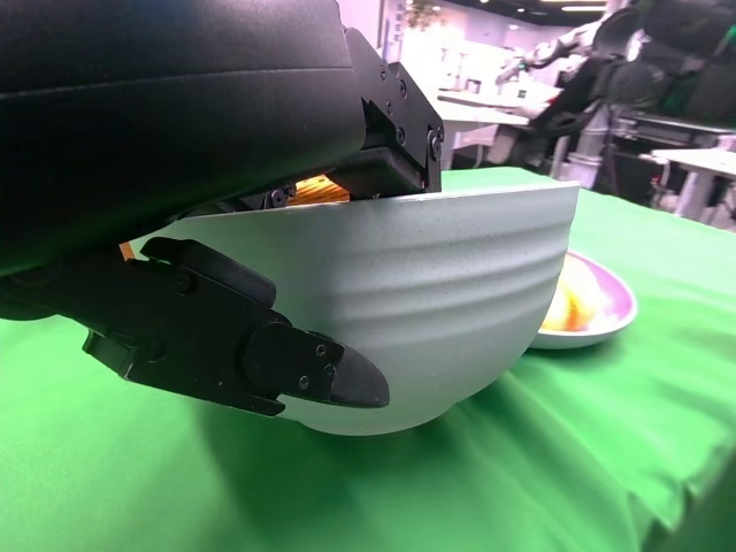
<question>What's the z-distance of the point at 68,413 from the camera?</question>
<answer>22.0 centimeters</answer>
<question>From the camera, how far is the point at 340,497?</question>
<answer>19.7 centimeters</answer>
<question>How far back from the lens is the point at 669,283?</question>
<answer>46.0 centimeters</answer>
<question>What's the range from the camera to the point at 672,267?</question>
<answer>50.4 centimeters</answer>
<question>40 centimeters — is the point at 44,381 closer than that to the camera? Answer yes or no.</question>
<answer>yes</answer>
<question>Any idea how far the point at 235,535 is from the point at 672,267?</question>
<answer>52.2 centimeters</answer>
